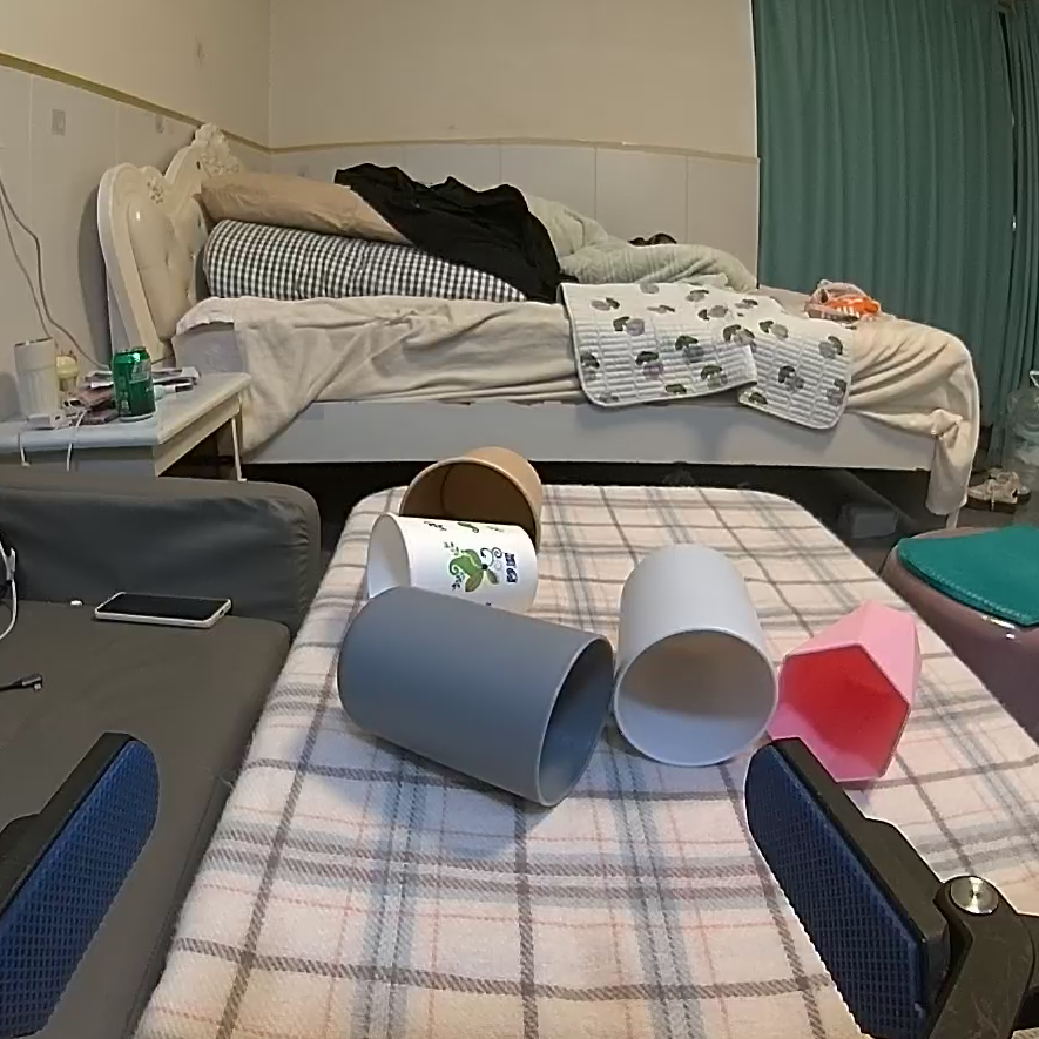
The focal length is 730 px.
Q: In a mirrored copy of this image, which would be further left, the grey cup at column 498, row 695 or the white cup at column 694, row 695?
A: The white cup
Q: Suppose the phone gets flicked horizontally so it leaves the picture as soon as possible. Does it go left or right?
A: Left
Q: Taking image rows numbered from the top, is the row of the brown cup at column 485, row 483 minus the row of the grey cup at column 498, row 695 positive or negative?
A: Negative
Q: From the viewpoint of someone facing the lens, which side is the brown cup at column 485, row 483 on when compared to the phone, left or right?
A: Left
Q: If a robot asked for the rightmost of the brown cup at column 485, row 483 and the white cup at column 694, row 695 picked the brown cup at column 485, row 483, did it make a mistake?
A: Yes
